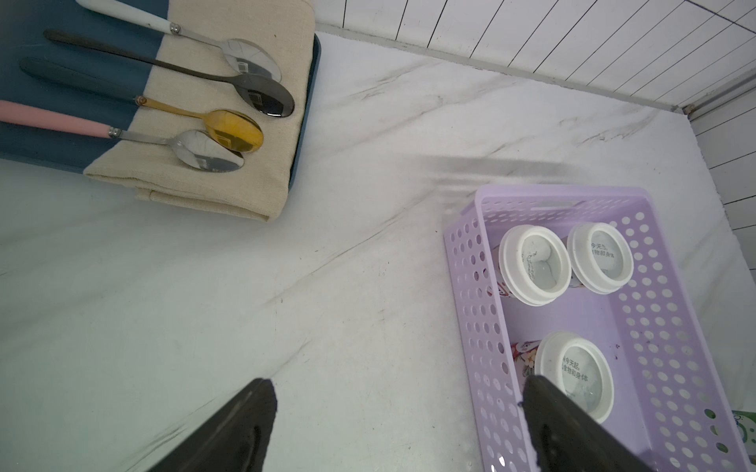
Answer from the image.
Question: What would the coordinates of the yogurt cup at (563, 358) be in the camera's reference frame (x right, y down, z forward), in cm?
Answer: (14.3, 9.4, 22.0)

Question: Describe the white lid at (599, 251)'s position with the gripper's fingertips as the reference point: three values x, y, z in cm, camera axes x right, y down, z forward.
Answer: (22.2, -3.6, 18.5)

